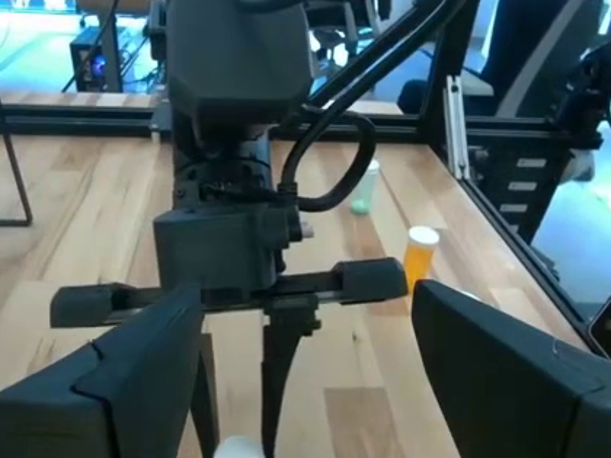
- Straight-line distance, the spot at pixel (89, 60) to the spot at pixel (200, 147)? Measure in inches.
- approximately 102.4 in
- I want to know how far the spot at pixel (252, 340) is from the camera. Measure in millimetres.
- approximately 385 mm
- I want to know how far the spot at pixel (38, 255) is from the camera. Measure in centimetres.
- approximately 43.9 cm
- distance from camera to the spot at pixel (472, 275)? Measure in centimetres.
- approximately 48.8 cm
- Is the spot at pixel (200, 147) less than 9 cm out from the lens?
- no
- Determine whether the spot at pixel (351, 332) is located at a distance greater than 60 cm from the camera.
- no
